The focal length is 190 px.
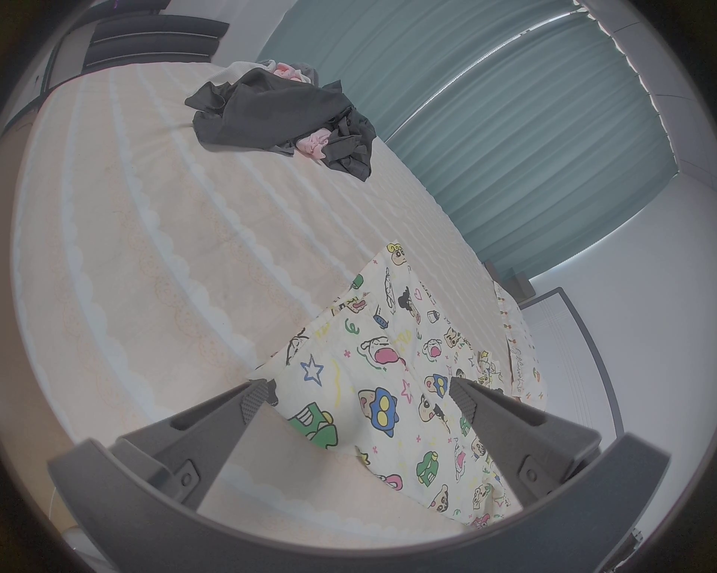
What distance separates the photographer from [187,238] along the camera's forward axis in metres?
0.138

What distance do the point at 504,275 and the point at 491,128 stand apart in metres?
1.220

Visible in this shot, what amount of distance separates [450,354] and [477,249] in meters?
1.466

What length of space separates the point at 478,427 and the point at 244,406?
10.5cm

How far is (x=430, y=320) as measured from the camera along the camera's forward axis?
1.120ft

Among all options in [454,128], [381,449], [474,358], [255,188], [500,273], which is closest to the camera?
[381,449]

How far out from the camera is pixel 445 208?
4.485 feet

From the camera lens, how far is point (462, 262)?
2.493 feet

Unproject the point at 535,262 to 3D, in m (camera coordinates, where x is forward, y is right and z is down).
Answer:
(1.304, 1.552, -0.212)

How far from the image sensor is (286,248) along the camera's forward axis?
0.689 feet

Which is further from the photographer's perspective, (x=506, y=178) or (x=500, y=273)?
(x=500, y=273)

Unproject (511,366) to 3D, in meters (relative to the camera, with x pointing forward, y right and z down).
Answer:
(0.643, 0.649, 0.337)

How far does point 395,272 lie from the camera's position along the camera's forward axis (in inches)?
12.40

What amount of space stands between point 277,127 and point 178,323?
1.022 feet

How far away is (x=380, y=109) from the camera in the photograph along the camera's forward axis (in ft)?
3.580

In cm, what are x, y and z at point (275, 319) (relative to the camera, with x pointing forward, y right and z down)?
(16.5, -7.3, 3.0)

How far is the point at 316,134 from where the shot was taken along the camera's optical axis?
320mm

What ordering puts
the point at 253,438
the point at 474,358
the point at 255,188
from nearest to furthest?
1. the point at 253,438
2. the point at 255,188
3. the point at 474,358

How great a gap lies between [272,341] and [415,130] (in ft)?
5.197

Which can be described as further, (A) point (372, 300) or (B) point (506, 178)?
(B) point (506, 178)

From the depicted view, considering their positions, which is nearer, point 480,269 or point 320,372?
point 320,372

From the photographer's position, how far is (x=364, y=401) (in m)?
0.165

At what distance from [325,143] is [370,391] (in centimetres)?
45.3
